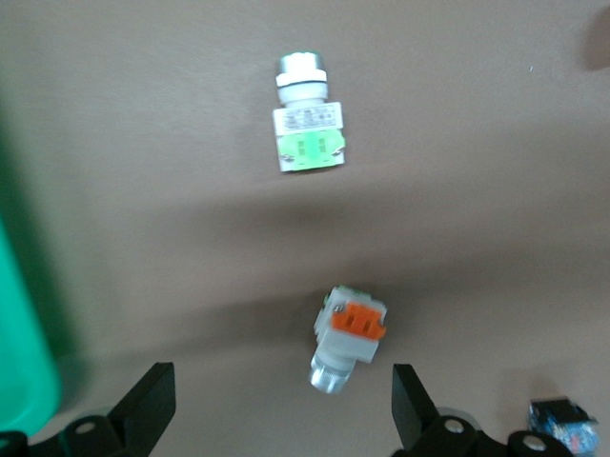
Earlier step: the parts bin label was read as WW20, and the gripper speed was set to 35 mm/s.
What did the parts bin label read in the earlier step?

The parts bin label read WW20.

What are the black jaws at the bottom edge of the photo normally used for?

Gripping and picking up objects

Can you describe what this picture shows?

Two small push-button-like parts, one with a green section and one with an orange section, lie on a greyish-brown surface near black gripper jaws, with a green object at the left edge and a small blue and black item at the lower right.

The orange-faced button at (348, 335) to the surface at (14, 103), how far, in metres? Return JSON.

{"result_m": 0.237}

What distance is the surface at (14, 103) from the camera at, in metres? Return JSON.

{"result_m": 0.207}

